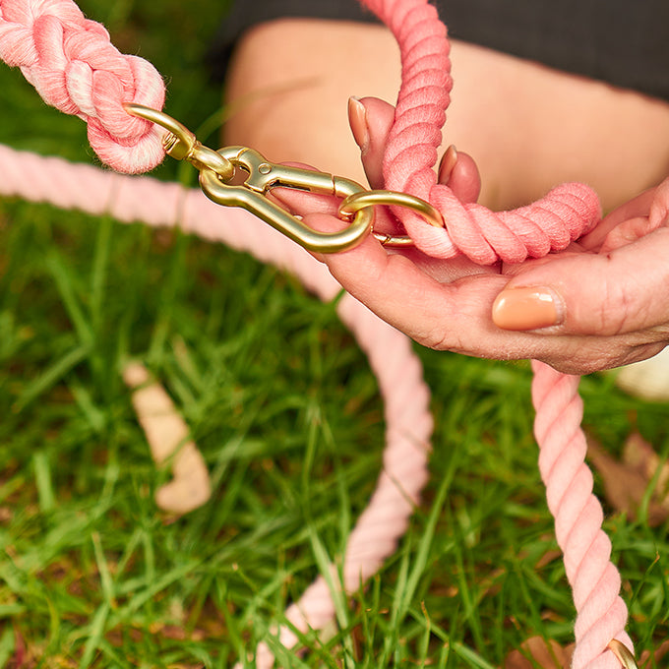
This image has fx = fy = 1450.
Quick question, how long is the dry leaf on grass seen at (169, 443) in centimeters? Use a full sentence. Answer: The object referred to as the dry leaf on grass seen at (169, 443) is roughly 5.2 cm long.
Looking at the dry leaf on grass seen at (169, 443), how wide is it in centimeters? Use a full sentence. Answer: The span of the dry leaf on grass seen at (169, 443) from edge to edge is 1.4 cm.
I need to know which is nearer the camera, the gold carabiner clip seen at (262, 177) or the dry leaf on grass seen at (169, 443). Use a full sentence. Answer: Measured from the camera, the closer of the gold carabiner clip seen at (262, 177) and the dry leaf on grass seen at (169, 443) is the gold carabiner clip.
